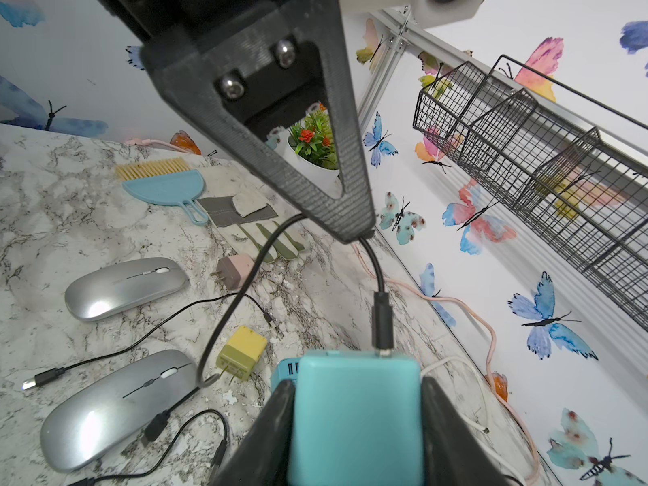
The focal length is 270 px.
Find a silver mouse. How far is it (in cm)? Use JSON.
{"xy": [111, 409], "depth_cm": 23.3}
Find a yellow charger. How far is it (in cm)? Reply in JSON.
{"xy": [241, 351], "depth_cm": 31.4}
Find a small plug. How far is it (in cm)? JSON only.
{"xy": [50, 375], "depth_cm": 24.3}
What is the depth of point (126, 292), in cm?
30.5
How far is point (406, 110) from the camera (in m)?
0.684
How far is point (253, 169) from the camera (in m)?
0.081
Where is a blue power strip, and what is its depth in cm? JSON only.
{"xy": [287, 370], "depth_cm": 32.2}
